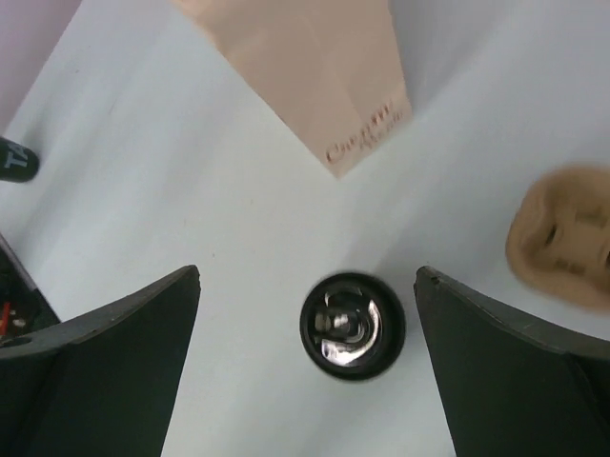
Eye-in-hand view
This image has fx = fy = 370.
Sideways adjustment for the brown pulp cup carrier at (558,243)? Give it in inches. Round it. Right: 9 in.
How far is the brown pulp cup carrier at (558,243) beyond where the jaws currently end, along the gripper axis? Give it in inches. Round it. 4 in.
